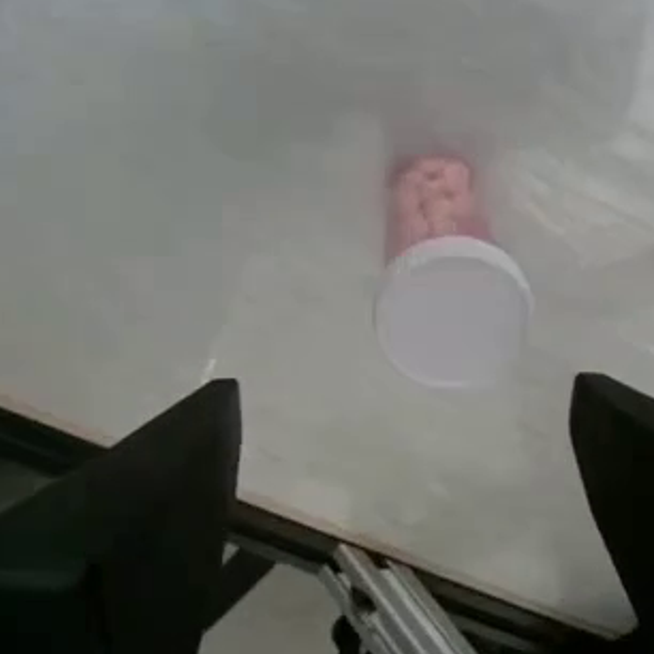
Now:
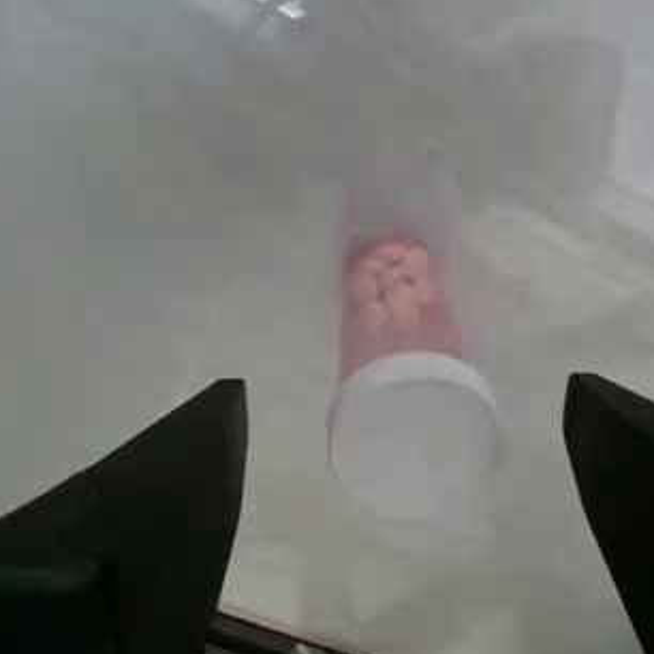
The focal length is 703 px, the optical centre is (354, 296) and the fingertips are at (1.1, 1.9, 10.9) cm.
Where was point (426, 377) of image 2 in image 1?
[462, 256]
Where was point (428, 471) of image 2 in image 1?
[466, 341]
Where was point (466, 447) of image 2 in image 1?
[500, 322]
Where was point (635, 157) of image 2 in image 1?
out of view
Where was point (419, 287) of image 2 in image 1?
[458, 201]
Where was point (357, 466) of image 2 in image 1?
[400, 336]
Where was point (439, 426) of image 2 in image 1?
[474, 304]
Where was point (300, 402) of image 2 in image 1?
[345, 309]
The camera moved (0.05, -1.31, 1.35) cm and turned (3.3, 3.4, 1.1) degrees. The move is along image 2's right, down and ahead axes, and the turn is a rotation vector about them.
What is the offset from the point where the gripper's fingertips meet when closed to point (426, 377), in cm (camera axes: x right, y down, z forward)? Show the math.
Match in image 1: (462, 256)
Lens distortion: small
Without the rotation = (462, 256) rotated by (-3.3, -3.4, -1.1) degrees = (419, 295)
Disparity in y = 295 - 377 = -82 px
Pixels from centre = 295 - 296 = -1 px
Depth = (focal length * move down - pixels from centre * move ahead) / disparity = (703 * (-1.31) - (-1) * 1.35) / (-82) = (-920.93 - (-1.35)) / (-82) = -919.58 / (-82) = 11.2 cm
Right of the camera = (x - centre x) * depth / focal length = (426 - 354) * 11.2 / 703 = 1.1 cm
Down from the camera = (y - centre y) * depth / focal length = (377 - 296) * 11.2 / 703 = 1.3 cm
Offset = (right, down, depth) - fingertips = (1.1, 1.3, 11.2) - (1.1, 1.9, 10.9) = (0.0, -0.6, 0.3) cm
Between the fingers? yes
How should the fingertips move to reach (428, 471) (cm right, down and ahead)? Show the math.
Match in image 1: (466, 341)
Lens distortion: small
Without the rotation = (466, 341) rotated by (-3.3, -3.4, -1.1) degrees = (425, 380)
Disparity in y = 380 - 471 = -91 px
Pixels from centre = 380 - 296 = 84 px
Depth = (focal length * move down - pixels from centre * move ahead) / disparity = (703 * (-1.31) - 84 * 1.35) / (-91) = (-920.93 - 113.4) / (-91) = -1034.33 / (-91) = 11.4 cm
Right of the camera = (x - centre x) * depth / focal length = (428 - 354) * 11.4 / 703 = 1.2 cm
Down from the camera = (y - centre y) * depth / focal length = (471 - 296) * 11.4 / 703 = 2.8 cm
Offset = (right, down, depth) - fingertips = (1.2, 2.8, 11.4) - (1.1, 1.9, 10.9) = (0.1, 0.9, 0.5) cm
Between the fingers? maybe
